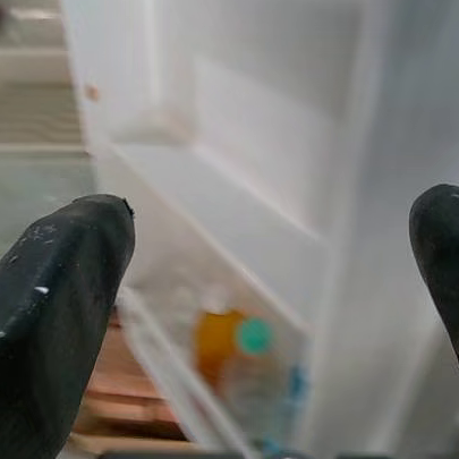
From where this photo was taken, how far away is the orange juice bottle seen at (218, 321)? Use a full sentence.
The range from the camera to the orange juice bottle seen at (218, 321) is 505 millimeters.

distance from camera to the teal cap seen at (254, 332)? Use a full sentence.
From the lens, the teal cap seen at (254, 332) is about 440 millimeters away.

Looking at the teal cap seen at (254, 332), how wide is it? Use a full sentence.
The real-world width of the teal cap seen at (254, 332) is close to 35 millimeters.

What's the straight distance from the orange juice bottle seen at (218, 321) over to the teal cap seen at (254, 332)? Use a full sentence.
Going straight from the orange juice bottle seen at (218, 321) to the teal cap seen at (254, 332) covers 76 millimeters.

